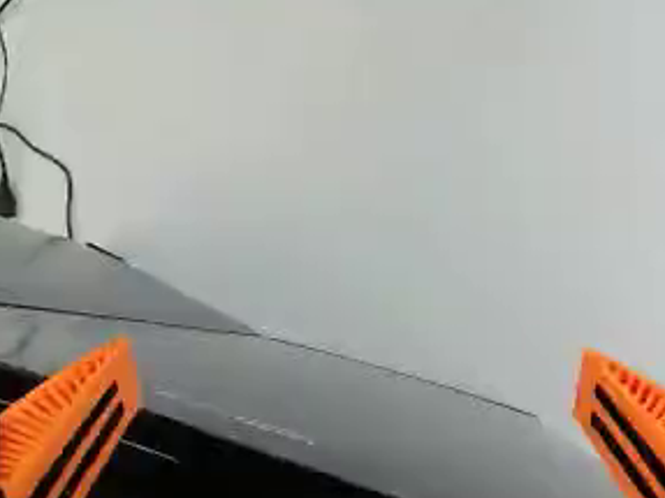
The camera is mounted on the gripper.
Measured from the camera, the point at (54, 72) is 121.3 cm away.
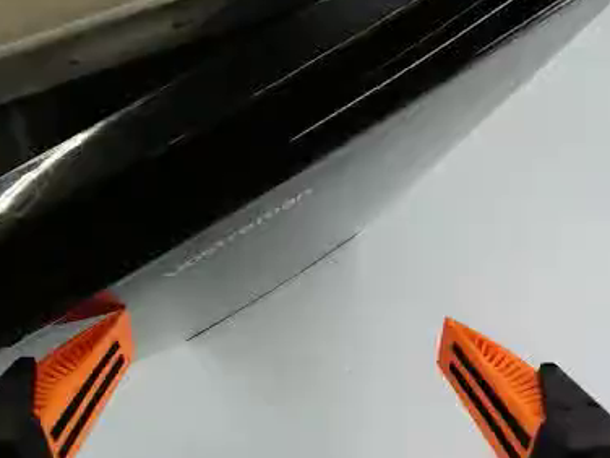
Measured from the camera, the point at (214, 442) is 80.9 cm away.
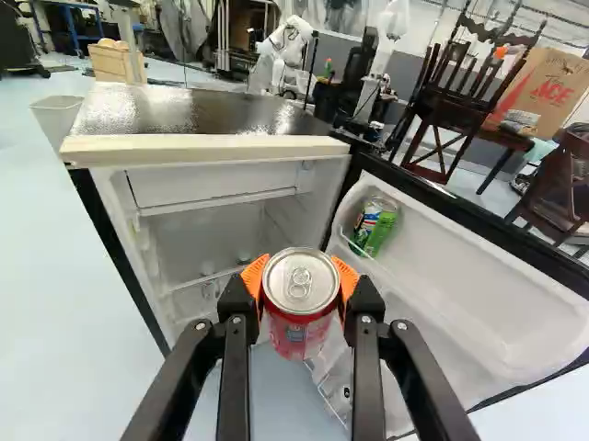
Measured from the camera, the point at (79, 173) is 26.5 cm away.
